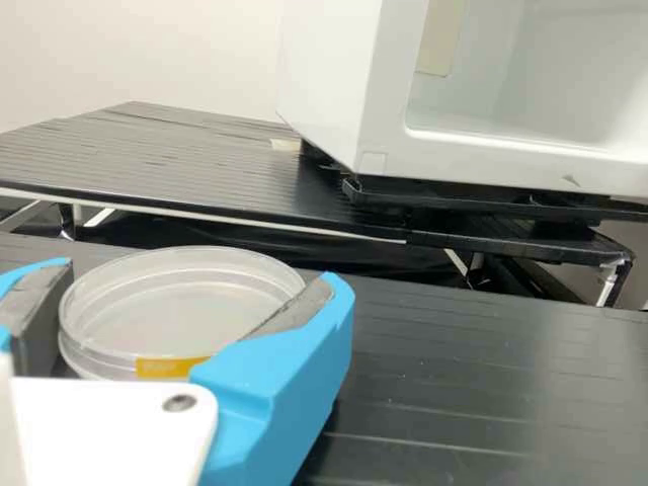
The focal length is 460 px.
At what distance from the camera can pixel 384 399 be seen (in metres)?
0.169

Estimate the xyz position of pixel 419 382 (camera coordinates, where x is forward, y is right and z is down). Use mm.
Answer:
(181, 38, 55)

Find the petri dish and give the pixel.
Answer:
(167, 309)

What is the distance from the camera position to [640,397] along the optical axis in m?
0.195

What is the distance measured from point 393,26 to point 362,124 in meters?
0.064

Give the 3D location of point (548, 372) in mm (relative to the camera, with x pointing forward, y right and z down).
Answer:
(201, 98, 57)

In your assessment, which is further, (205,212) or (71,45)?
(71,45)

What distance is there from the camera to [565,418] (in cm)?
17.5

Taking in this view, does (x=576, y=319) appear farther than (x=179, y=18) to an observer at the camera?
No

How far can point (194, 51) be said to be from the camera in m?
0.825

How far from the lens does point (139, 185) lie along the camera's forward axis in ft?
1.200

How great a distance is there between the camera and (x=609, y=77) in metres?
0.461

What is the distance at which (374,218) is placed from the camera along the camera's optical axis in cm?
37.7

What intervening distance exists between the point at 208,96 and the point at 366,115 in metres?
0.614

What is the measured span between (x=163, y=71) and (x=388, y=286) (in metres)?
0.749

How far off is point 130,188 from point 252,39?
1.847ft

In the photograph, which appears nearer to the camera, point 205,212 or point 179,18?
point 205,212

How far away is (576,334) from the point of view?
23.7 cm
